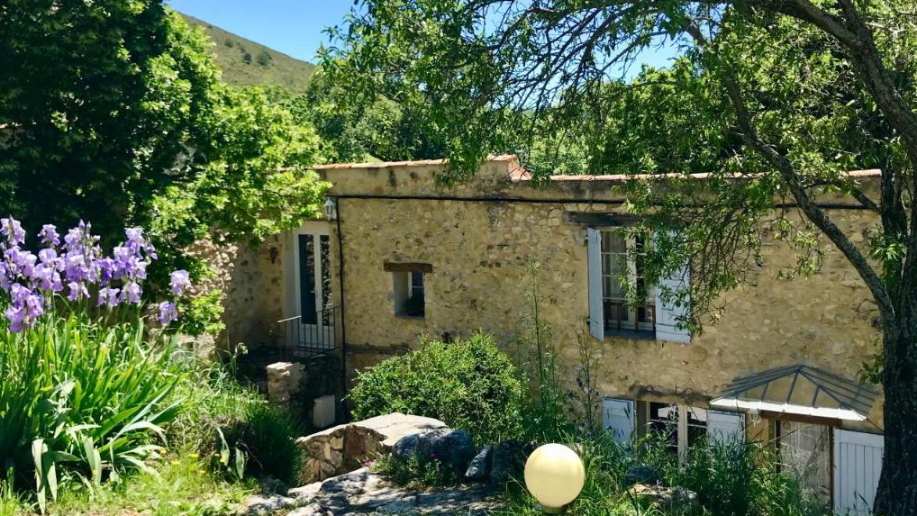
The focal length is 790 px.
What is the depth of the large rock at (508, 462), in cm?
589.8
